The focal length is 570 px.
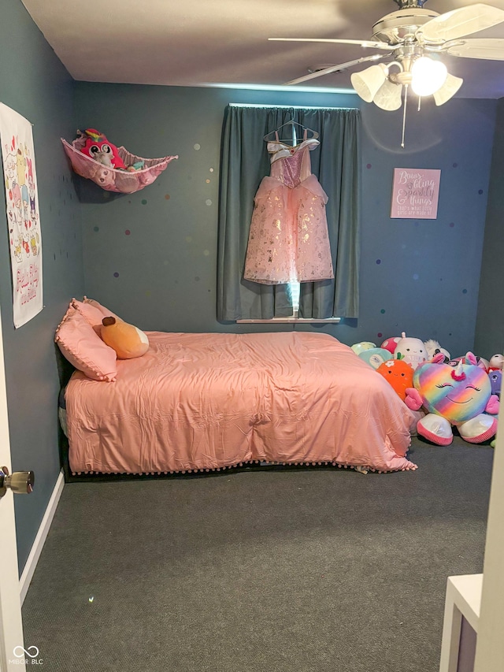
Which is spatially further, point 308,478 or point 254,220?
point 254,220

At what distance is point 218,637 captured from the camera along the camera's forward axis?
6.58 feet

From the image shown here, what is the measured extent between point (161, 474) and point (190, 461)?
0.21 meters

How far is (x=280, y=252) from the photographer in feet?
13.7

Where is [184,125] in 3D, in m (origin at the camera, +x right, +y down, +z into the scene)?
(-0.49, -1.52, 4.10)

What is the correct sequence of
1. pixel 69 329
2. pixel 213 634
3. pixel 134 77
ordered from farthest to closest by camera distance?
1. pixel 134 77
2. pixel 69 329
3. pixel 213 634

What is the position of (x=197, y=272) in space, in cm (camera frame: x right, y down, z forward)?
(-42, -48, 433)

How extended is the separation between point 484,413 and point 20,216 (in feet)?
10.1

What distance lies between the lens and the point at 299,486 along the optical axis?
3098 millimetres

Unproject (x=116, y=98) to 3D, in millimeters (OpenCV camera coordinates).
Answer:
(-957, -1675, 3986)

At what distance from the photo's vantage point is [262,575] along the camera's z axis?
234 cm

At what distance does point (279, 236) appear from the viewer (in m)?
4.15

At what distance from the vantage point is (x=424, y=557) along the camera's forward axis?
2477 millimetres

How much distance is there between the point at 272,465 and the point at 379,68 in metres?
2.14

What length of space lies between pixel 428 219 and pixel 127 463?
2.97m

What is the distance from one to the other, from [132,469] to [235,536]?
0.79 m

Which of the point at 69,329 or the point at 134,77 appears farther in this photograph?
the point at 134,77

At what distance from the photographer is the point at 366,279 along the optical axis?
14.8 feet

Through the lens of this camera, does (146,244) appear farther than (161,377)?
Yes

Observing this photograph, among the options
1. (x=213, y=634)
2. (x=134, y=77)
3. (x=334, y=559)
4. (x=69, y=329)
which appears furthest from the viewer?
(x=134, y=77)

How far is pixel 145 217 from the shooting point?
4188mm

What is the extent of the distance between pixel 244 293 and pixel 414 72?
2334 mm

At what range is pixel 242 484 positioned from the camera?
3131 mm
